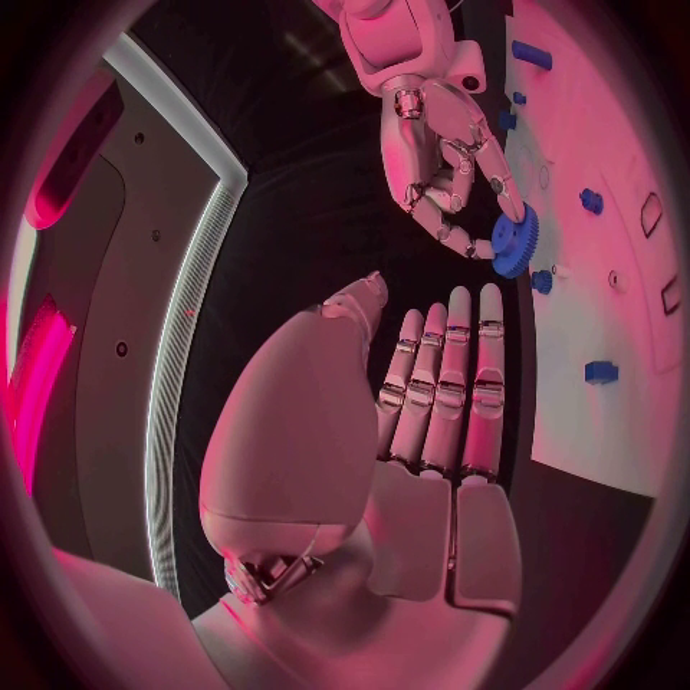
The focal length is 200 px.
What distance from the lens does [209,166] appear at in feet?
3.619

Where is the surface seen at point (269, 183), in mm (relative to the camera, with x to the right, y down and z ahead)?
(-592, -969, 1188)

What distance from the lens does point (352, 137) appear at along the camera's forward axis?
3.042 feet

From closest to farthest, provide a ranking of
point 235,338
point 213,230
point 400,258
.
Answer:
point 400,258
point 235,338
point 213,230

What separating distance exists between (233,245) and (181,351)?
2.302 feet

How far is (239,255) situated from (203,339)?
501 mm

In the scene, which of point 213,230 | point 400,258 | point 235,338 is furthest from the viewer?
point 213,230

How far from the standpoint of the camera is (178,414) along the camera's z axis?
103.6cm

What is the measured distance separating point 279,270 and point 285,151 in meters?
0.987

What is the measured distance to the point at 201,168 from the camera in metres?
1.059

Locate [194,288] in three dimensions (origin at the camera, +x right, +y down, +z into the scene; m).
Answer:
(-1.110, -0.336, 1.121)

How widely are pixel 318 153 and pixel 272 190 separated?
0.376m

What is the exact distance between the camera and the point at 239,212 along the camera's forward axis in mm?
1284

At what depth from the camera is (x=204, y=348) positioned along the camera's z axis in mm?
1036

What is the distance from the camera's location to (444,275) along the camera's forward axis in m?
0.597

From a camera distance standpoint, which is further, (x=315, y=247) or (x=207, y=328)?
(x=207, y=328)

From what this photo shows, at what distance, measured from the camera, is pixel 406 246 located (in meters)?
0.657

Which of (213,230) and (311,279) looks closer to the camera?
(311,279)

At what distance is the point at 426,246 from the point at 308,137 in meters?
1.169

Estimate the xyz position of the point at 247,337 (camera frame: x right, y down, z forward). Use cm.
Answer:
(-49.5, -3.8, 87.9)

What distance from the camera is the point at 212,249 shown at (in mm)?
1204

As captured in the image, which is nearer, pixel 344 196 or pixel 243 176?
pixel 344 196

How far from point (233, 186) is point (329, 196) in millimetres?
1109
